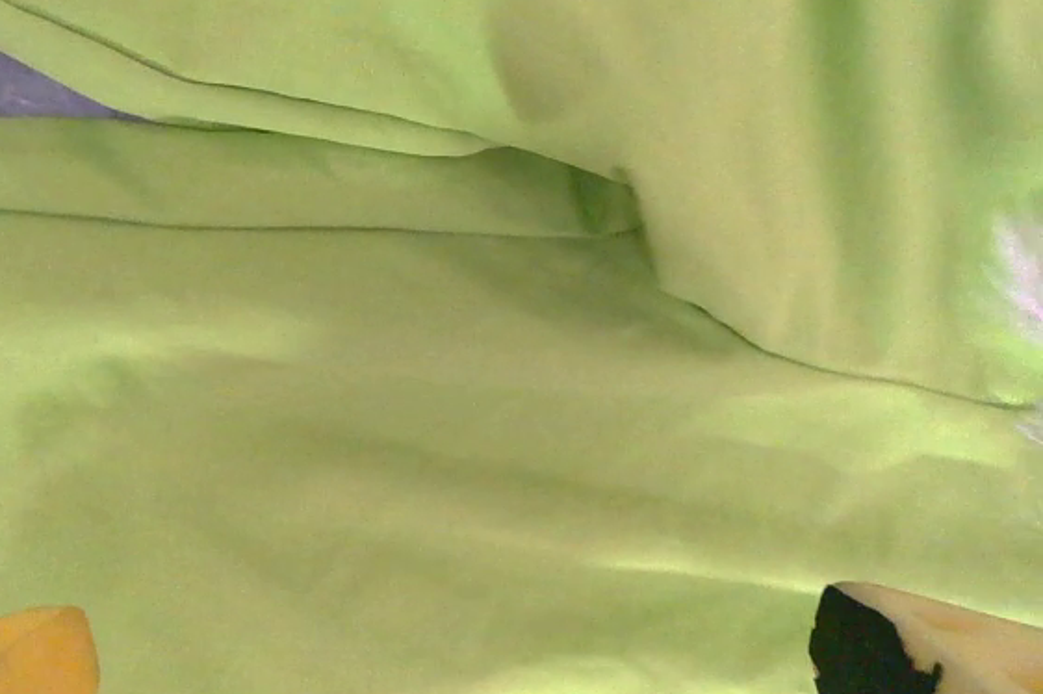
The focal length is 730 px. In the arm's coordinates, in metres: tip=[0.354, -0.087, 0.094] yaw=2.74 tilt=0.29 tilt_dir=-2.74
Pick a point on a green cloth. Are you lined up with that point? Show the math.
Green cloth: at (357, 396)
Where the gripper would land: (383, 419)
Gap right in the picture ≈ -0.006 m
Gap up in the picture ≈ 0.006 m
Picture right, in the arm's axes = (cos(yaw), sin(yaw)) = (cos(2.74), sin(2.74)) = (-0.920, 0.391)
Picture up, in the arm's axes = (-sin(yaw), cos(yaw)) = (-0.391, -0.920)
Move = gap right * picture right + gap up * picture up = -0.006 * (-0.920, 0.391) + 0.006 * (-0.391, -0.920) = (0.003, -0.008) m
Goal = tip + move = (0.354, -0.087) + (0.003, -0.008) = (0.357, -0.095) m
Length of the move = sqrt(0.003^2 + (-0.008)^2) = 0.009 m
Lined up (within 0.02 m)? 0.009 < 0.02, so yes
